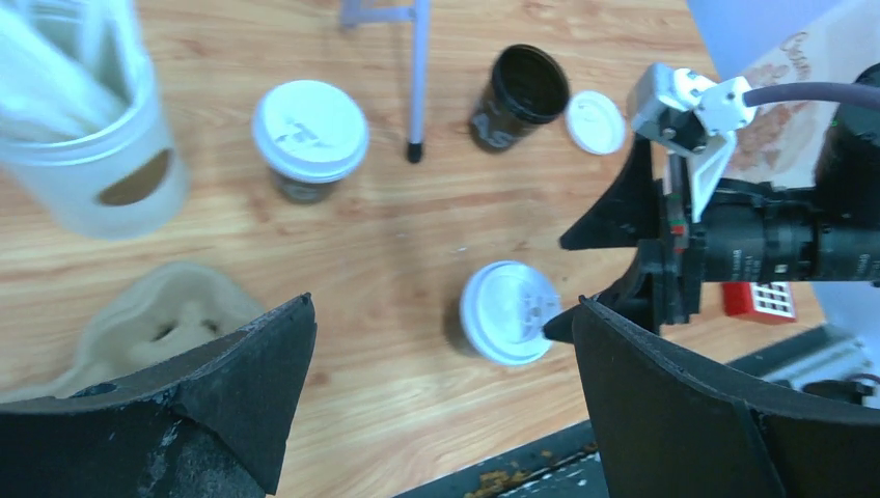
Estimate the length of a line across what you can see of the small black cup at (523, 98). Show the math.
True size: about 11.4 cm
Opposite edges: (500, 151), (544, 53)
Size in pixels = sqrt((544 - 500)^2 + (151 - 53)^2) = 107 px
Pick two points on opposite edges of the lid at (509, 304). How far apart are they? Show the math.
True size: about 8.7 cm
Opposite edges: (495, 361), (521, 263)
Size in pixels = sqrt((521 - 495)^2 + (361 - 263)^2) = 101 px
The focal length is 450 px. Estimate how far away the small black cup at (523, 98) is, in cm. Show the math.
Depth = focal length * true size / size in pixels = 450 * 11.4 / 107 = 47.9 cm
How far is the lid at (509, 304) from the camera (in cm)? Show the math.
Depth = focal length * true size / size in pixels = 450 * 8.7 / 101 = 38.8 cm
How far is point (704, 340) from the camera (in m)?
0.58
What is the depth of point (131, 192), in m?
0.32
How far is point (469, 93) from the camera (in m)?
0.56
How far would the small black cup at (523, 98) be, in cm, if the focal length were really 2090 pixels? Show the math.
Depth = focal length * true size / size in pixels = 2090 * 11.4 / 107 = 222.7 cm
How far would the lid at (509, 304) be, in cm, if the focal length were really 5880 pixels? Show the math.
Depth = focal length * true size / size in pixels = 5880 * 8.7 / 101 = 506.5 cm
